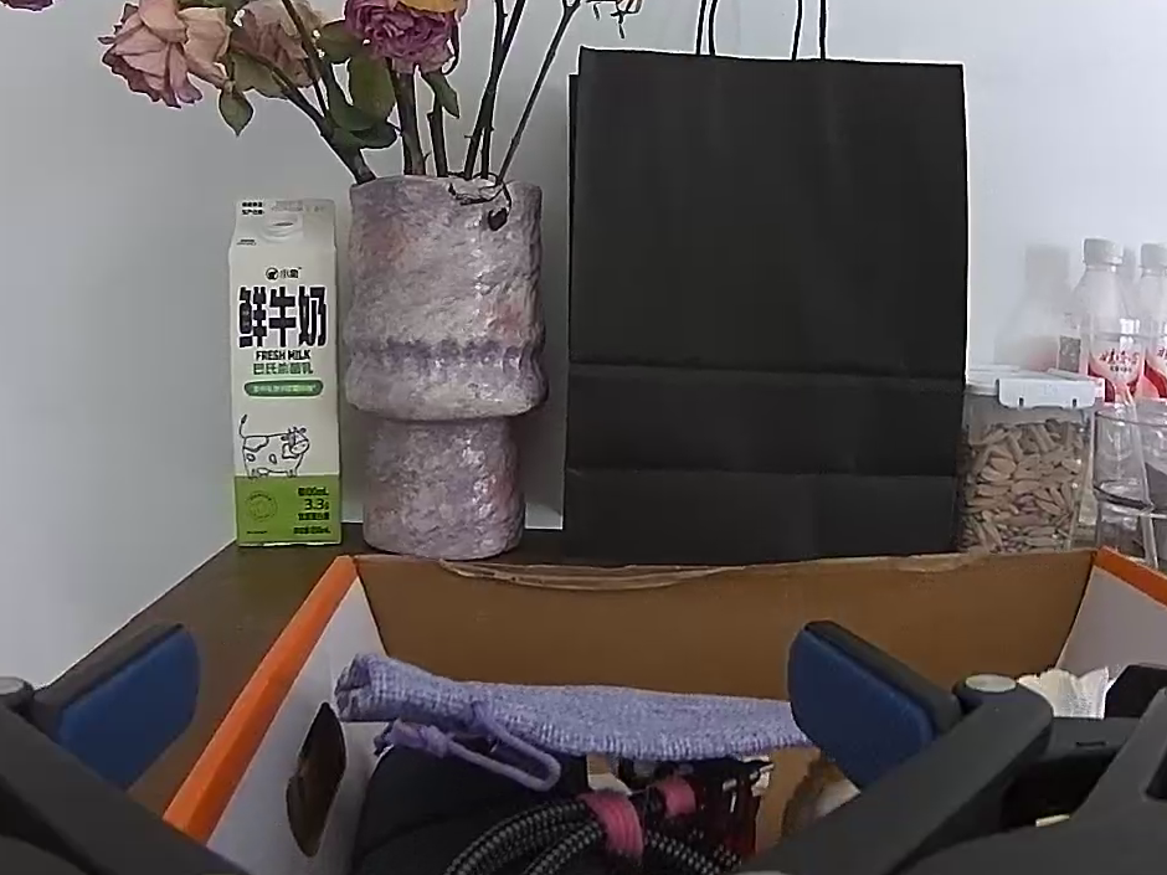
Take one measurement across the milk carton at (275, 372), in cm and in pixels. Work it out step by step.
Real size: about 6.8 cm
Opposite edges: (232, 373), (335, 371)
Size in pixels = sqrt((335 - 232)^2 + (373 - 371)^2) = 103 px
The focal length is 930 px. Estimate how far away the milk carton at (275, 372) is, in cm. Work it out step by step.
Distance from the camera = focal length * real size / size in pixels = 930 * 6.8 / 103 = 61.4 cm
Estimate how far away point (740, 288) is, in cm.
54.7
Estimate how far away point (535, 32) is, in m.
0.62
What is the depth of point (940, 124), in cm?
50.8
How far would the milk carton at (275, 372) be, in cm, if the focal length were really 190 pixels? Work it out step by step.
Distance from the camera = focal length * real size / size in pixels = 190 * 6.8 / 103 = 12.5 cm
